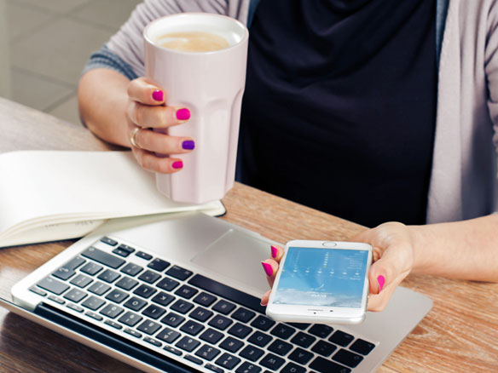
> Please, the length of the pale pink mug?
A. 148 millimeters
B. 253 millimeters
A
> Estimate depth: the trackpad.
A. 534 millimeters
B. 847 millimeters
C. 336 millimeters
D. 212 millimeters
B
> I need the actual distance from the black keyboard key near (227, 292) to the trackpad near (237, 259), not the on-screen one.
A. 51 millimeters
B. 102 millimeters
A
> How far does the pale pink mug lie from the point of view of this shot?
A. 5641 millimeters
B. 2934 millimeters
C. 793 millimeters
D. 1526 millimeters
C
